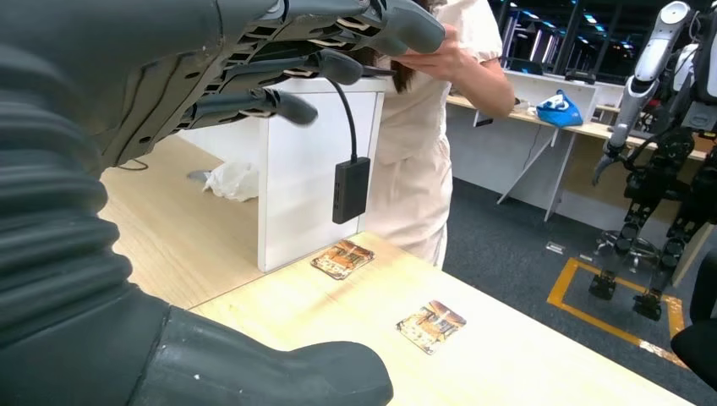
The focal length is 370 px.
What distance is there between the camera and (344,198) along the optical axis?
396 mm

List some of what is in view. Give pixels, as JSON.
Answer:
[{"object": "dangling black adapter", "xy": [350, 189]}]

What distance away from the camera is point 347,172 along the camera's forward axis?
38.6 centimetres
